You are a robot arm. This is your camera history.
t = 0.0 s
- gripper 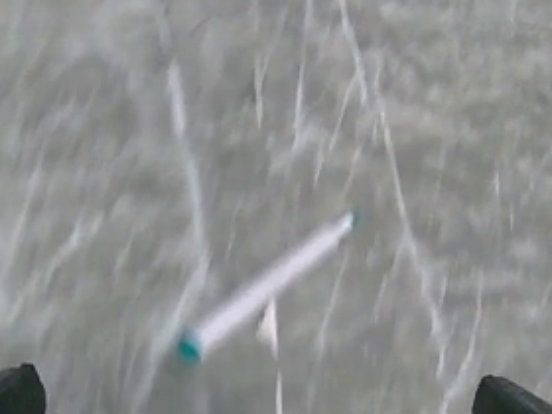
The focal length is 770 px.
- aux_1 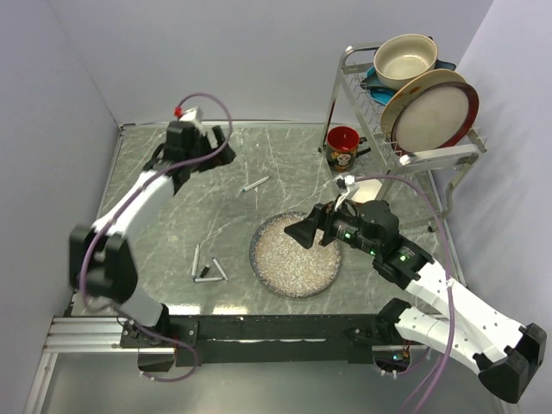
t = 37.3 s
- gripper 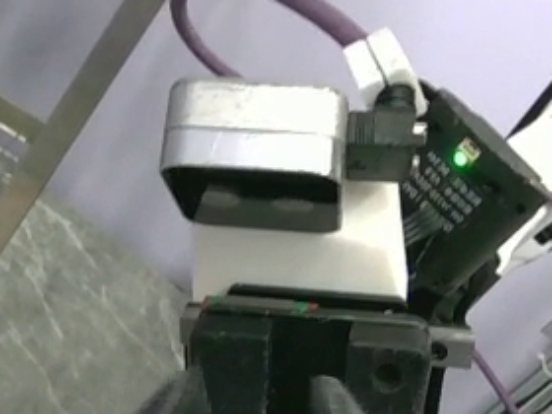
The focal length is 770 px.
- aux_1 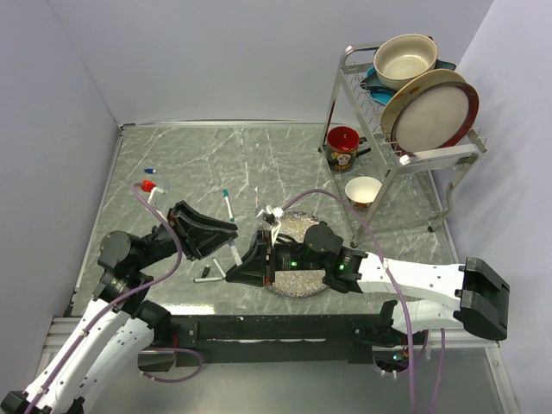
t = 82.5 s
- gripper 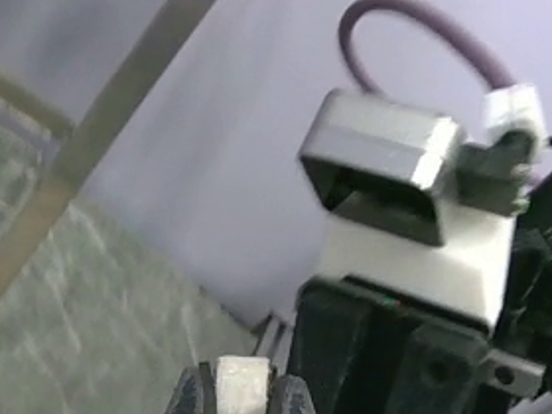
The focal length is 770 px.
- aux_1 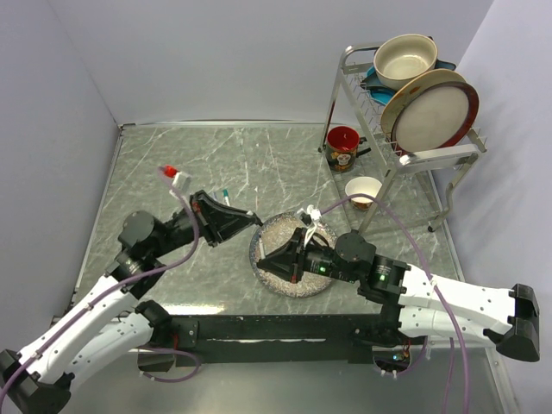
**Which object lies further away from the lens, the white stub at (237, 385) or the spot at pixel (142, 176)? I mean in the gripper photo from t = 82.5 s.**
The spot at pixel (142, 176).

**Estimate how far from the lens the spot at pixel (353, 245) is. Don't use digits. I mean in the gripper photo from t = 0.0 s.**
Thirty-eight centimetres.

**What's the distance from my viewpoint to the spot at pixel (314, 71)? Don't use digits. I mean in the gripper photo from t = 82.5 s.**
Seventy-six centimetres.

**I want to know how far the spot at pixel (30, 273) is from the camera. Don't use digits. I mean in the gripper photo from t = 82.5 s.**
Sixty-seven centimetres.

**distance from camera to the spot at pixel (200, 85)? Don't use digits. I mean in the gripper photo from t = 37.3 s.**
Eighteen centimetres.

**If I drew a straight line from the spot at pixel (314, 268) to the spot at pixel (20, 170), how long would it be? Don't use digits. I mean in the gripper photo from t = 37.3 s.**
Thirty-four centimetres.

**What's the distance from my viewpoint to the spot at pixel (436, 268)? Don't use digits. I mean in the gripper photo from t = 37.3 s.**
Twenty-seven centimetres.

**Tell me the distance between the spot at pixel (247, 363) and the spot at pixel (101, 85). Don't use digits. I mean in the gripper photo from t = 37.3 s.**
Thirty-two centimetres.

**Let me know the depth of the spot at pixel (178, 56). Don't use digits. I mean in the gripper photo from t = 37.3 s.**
Eighty-one centimetres.

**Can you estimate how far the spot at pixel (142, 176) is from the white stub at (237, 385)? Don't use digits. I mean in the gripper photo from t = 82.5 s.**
Seventy-three centimetres.

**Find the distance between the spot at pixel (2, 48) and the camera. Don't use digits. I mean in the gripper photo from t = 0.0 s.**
Thirty-three centimetres.

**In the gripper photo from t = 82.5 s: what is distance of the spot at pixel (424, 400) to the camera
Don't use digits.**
Twenty-one centimetres.

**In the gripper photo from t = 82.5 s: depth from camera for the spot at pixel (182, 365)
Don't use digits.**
Seventy-one centimetres.

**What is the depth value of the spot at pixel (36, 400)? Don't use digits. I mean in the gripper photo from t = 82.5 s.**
Fifty-seven centimetres.

